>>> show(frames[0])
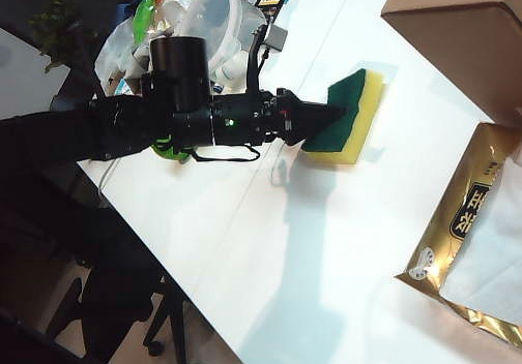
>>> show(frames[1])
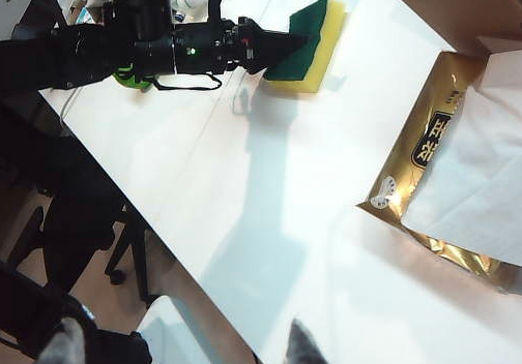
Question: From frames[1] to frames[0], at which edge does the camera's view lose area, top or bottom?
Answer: Bottom

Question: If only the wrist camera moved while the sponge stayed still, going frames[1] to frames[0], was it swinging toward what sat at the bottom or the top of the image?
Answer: The top

